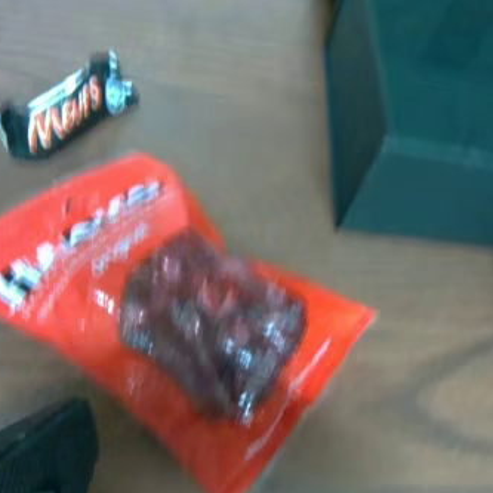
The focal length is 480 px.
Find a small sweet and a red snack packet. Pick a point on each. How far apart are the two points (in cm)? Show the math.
Small sweet: pixel (94, 96), depth: about 27.1 cm
Red snack packet: pixel (212, 339), depth: about 19.8 cm
Difference across the image: about 14.9 cm
Depth difference = 27.1 - 19.8 = 7.3 cm
Distance = sqrt(difference across the image^2 + depth difference^2) = sqrt(14.9^2 + 7.3^2) = 16.6 cm
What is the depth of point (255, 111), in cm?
32.6
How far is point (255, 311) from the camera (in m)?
0.210
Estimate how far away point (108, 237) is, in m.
0.213
